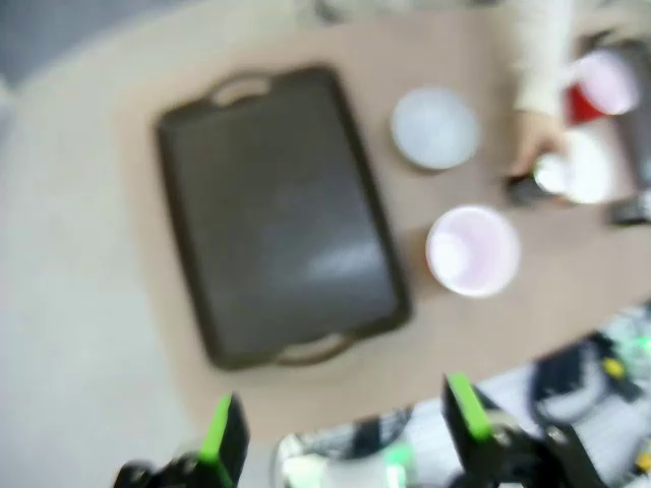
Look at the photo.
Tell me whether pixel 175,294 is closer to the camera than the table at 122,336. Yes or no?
Yes.

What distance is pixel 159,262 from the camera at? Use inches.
That's 19.7 in.

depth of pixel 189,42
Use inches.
Roughly 53.0 in from the viewpoint.

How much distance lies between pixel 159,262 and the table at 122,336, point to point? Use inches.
Roughly 8.2 in in a straight line.

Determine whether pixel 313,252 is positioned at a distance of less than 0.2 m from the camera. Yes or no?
No.

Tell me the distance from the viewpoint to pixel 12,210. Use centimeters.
101.9 cm.

